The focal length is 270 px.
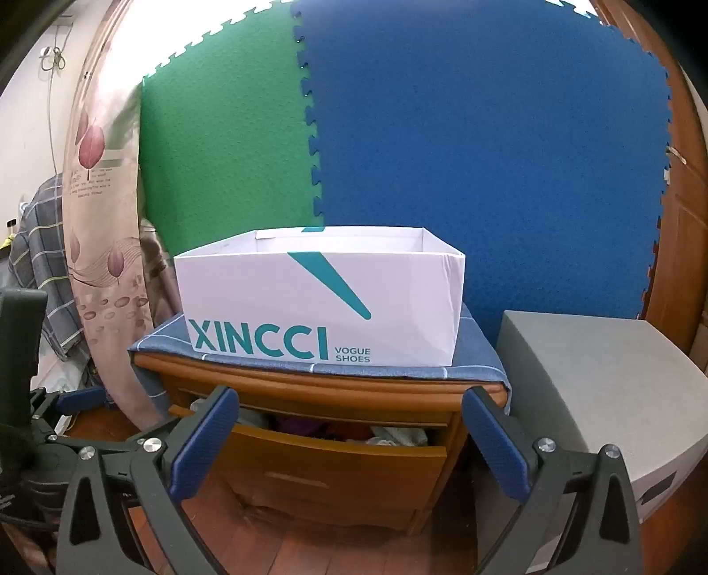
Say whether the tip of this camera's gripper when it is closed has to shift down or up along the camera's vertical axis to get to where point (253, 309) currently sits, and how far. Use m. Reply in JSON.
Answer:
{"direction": "up", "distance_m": 0.033}

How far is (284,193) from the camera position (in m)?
0.606

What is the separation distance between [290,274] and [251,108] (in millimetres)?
563

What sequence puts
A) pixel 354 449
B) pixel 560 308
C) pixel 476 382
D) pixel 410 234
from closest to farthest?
1. pixel 476 382
2. pixel 354 449
3. pixel 410 234
4. pixel 560 308

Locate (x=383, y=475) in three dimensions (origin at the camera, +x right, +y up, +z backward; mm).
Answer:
(42, -204, -280)

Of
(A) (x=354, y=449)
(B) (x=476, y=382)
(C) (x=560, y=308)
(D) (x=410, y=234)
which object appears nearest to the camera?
(B) (x=476, y=382)

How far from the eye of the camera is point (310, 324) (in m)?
0.253

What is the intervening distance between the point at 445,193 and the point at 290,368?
477 mm

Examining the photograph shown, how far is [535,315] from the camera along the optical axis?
43.5 cm

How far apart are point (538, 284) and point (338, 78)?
65.6 centimetres

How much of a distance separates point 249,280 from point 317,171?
432 millimetres

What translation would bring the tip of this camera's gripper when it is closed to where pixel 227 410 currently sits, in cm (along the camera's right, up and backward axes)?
(-5.1, -0.7, 3.1)

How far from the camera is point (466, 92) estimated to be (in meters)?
0.396

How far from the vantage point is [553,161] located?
0.409 m

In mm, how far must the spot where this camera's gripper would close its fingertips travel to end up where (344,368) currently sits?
127

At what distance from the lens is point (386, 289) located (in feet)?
0.761

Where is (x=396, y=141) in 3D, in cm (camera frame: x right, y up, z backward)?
(10.1, 34.7, -49.2)

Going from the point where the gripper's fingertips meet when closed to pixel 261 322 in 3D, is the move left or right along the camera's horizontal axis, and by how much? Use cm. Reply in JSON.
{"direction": "left", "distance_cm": 8.7}

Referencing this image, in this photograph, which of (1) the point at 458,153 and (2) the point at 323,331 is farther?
(1) the point at 458,153

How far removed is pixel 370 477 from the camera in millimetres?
285

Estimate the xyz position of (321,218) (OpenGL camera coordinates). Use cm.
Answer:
(-6.5, 20.4, -61.2)

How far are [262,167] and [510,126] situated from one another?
23.13 inches

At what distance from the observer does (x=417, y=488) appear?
0.287 metres

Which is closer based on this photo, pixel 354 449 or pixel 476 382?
pixel 476 382

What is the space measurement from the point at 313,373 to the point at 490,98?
61.7 cm

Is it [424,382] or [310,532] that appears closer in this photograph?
[424,382]

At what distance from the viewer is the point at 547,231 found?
0.482 m
